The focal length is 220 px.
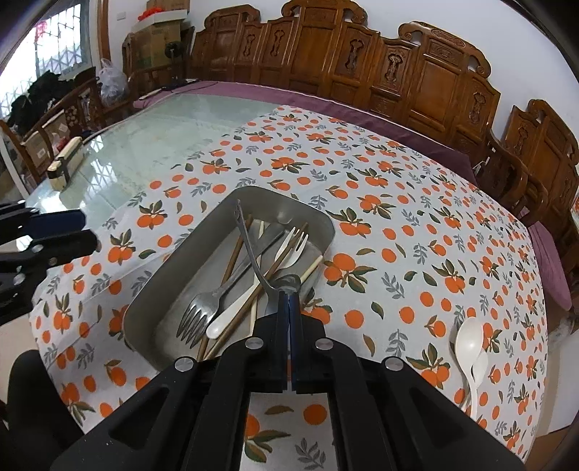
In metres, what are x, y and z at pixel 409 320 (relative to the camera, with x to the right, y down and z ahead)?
(0.139, 0.086, 0.218)

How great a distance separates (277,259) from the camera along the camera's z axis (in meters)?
0.241

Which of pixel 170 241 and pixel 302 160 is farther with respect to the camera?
pixel 302 160

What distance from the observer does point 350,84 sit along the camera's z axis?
0.935m

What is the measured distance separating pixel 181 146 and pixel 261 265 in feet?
1.157

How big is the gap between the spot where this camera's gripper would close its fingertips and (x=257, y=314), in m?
0.094

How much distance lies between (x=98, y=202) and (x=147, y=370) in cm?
33.1

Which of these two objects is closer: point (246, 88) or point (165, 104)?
point (165, 104)

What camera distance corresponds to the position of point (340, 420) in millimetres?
45

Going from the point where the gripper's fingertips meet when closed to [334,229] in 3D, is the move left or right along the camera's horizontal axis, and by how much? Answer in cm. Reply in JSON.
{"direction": "right", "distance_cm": 4.5}

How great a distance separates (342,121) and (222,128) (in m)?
0.319

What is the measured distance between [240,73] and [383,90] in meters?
0.940

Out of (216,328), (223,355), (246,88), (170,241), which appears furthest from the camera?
(246,88)

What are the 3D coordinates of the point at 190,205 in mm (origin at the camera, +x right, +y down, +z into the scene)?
(-142, -57, 299)

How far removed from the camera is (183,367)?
0.064 meters

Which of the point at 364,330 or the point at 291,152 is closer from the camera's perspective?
the point at 364,330

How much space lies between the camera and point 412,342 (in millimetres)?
202

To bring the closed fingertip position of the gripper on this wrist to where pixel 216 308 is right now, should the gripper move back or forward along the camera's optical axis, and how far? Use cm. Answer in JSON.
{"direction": "forward", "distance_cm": 6.9}

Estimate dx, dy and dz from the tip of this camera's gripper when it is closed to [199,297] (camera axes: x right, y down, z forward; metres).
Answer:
(-0.087, 0.015, 0.071)

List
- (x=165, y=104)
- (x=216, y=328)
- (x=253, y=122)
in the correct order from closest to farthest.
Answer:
1. (x=216, y=328)
2. (x=253, y=122)
3. (x=165, y=104)

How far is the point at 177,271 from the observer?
20.1 cm

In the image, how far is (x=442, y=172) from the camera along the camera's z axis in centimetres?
44.1

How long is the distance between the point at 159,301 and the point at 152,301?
1.0 centimetres

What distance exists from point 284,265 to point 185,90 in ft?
4.995

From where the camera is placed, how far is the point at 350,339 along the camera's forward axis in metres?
0.205

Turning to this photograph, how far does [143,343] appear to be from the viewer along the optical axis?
0.531 feet

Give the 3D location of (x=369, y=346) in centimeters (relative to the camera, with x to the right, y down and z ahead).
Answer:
(8.3, 10.4, 20.0)
